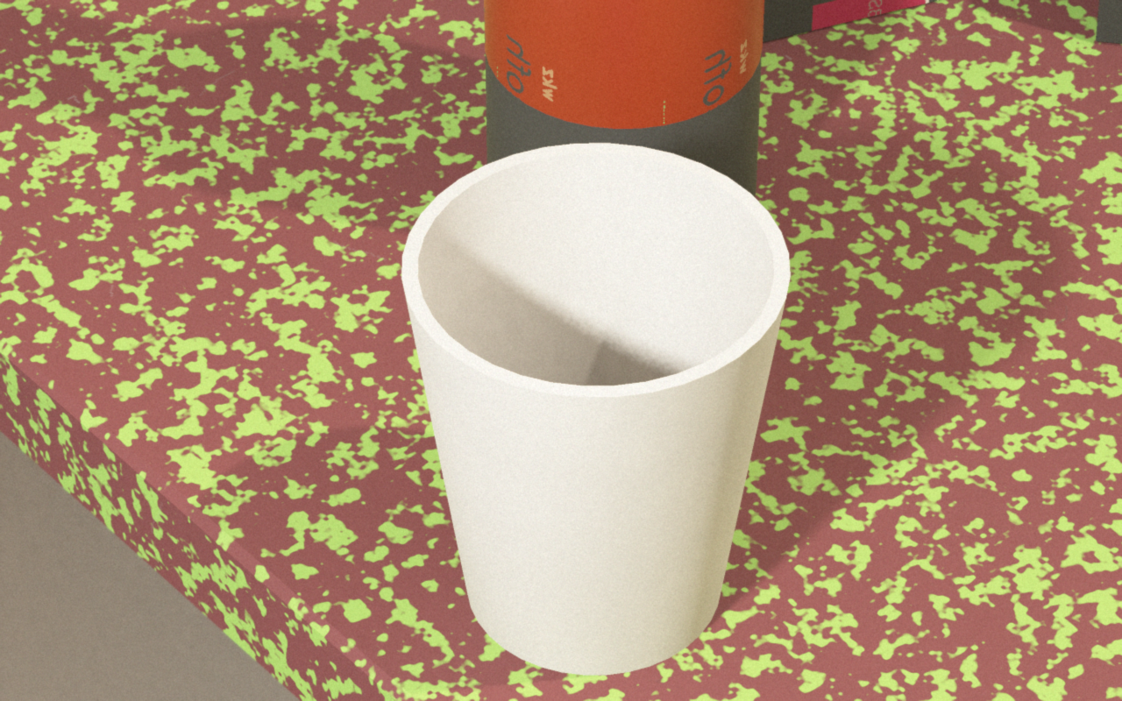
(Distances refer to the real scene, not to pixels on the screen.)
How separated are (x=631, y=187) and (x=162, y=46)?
194 millimetres

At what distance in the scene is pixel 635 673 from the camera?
0.833 m

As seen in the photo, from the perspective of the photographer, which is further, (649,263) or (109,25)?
(109,25)

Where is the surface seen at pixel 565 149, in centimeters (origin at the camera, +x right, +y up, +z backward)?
(0.1, 3.9, -82.1)

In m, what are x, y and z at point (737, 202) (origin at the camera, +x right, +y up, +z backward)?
(0.034, 0.028, -0.810)

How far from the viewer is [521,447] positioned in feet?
2.571

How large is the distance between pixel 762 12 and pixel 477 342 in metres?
0.119

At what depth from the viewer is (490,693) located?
829 mm

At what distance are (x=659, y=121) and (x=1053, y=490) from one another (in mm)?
114

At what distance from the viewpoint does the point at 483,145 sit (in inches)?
37.58

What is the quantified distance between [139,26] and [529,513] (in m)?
0.236

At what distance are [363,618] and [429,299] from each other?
7.5 centimetres

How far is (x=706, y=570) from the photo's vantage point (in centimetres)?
82.4

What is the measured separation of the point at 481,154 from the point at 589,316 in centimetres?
11.9

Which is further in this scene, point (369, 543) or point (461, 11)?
point (461, 11)

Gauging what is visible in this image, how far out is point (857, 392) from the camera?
894 mm

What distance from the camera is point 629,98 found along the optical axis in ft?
2.921

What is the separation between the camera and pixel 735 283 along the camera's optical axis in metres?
0.818

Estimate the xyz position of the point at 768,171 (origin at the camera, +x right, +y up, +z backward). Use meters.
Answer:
(0.046, 0.040, -0.948)

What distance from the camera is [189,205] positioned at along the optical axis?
3.081 ft

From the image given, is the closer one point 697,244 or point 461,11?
point 697,244
